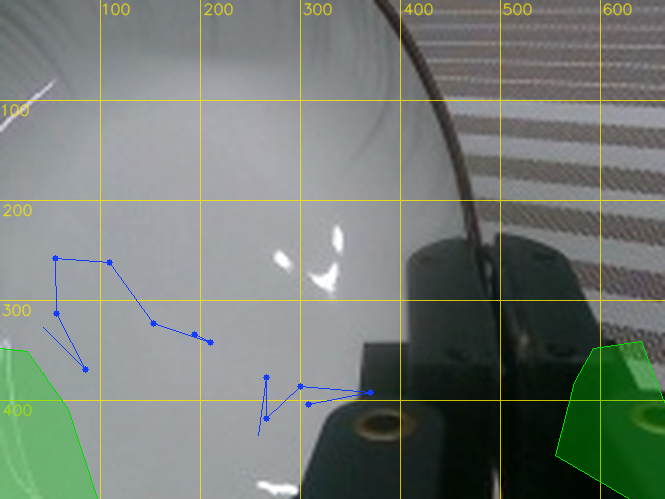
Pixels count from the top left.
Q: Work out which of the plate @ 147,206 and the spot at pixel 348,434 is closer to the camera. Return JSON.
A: {"value": "spot at pixel 348,434"}
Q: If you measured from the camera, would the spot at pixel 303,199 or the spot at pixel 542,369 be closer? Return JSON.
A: {"value": "spot at pixel 542,369"}
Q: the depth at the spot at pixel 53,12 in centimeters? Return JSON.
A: {"value_cm": 18.4}
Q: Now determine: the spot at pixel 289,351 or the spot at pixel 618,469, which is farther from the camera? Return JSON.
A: {"value": "spot at pixel 289,351"}
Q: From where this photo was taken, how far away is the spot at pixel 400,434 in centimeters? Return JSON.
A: {"value_cm": 6.9}
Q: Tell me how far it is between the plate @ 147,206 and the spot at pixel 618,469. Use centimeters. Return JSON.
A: {"value_cm": 14.6}
